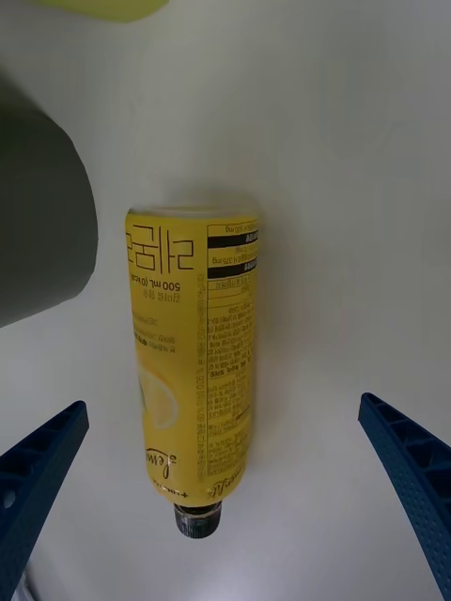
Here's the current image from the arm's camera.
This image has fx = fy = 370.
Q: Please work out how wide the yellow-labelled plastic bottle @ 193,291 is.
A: 5.9cm
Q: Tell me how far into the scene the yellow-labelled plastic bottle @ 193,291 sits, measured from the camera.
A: 15.8cm
